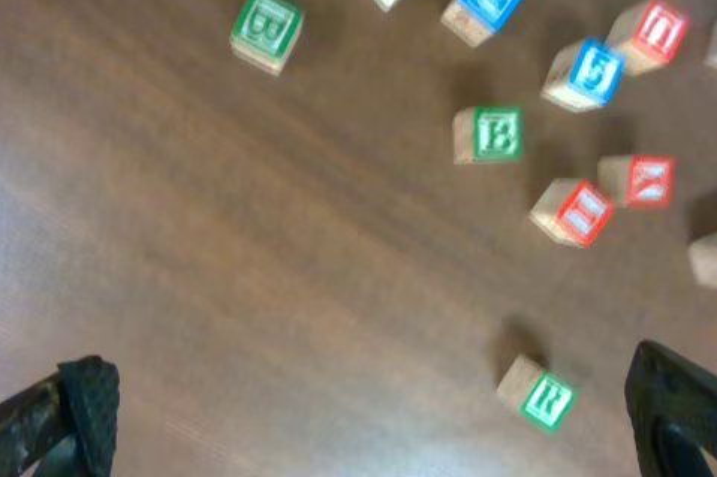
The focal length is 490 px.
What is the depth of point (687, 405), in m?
0.075
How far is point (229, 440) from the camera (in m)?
0.304
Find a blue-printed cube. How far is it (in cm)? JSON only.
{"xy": [482, 6], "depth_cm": 28.1}
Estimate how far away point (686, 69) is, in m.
0.339
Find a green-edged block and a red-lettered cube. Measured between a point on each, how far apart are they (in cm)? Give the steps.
Green-edged block: at (499, 120), depth ~ 28.7 cm
Red-lettered cube: at (648, 29), depth ~ 29.9 cm
Offset in the image plane ~ 11.4 cm
Depth offset = 29.9 - 28.7 = 1.2 cm
Total distance = sqrt(offset in the image plane**2 + depth offset**2) = sqrt(11.4**2 + 1.2**2) = 11.5 cm
